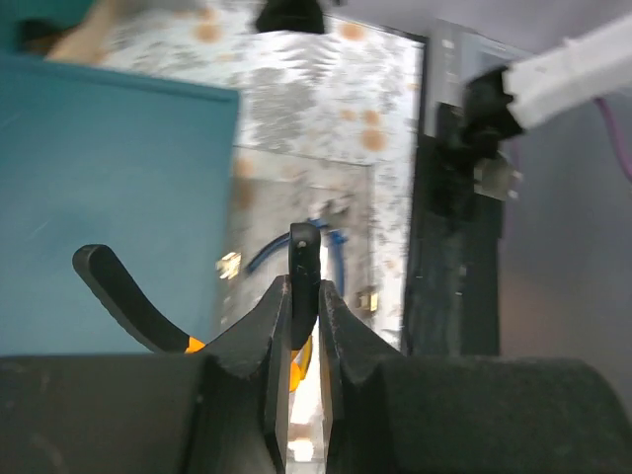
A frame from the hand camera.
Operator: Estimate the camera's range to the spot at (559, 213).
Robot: 23.4in
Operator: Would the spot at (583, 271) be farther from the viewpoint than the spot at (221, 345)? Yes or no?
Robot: yes
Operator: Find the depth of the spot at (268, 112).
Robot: 22.0in
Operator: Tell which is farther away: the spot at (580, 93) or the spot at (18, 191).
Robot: the spot at (580, 93)
